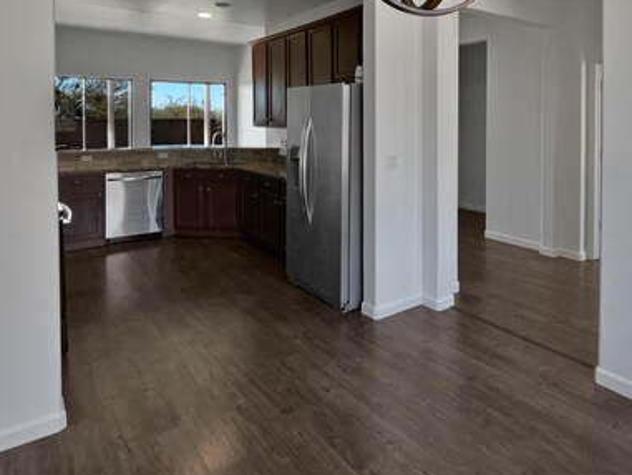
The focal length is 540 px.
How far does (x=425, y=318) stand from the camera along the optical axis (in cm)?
401

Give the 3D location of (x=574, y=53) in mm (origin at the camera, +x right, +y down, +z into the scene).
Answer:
(2744, -1948, 5266)

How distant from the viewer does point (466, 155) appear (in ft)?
29.3

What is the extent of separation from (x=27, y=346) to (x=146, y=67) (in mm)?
5921

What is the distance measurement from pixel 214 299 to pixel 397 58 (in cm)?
245

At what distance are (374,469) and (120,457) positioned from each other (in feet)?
3.62

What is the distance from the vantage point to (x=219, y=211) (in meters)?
7.03

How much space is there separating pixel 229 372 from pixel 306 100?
2183mm

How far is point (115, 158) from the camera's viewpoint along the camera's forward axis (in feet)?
24.2

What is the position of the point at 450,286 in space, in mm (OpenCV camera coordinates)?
(1086, 386, 4214)

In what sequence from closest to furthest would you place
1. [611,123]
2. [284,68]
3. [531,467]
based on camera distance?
[531,467], [611,123], [284,68]

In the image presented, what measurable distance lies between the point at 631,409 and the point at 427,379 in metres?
1.08

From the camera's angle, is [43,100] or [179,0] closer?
[43,100]

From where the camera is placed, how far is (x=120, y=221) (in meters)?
6.88

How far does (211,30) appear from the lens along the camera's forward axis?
7.47 m

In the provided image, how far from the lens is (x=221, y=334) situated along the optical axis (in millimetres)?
3902

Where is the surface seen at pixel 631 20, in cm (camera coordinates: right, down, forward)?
(161, -111, 248)

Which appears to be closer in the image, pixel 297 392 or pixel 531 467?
pixel 531 467

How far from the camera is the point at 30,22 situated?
2.51 m

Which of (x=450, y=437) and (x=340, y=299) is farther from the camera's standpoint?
(x=340, y=299)

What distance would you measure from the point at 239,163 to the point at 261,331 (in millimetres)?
4153

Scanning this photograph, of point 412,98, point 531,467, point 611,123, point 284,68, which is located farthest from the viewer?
point 284,68

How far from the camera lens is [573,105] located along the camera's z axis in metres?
5.38
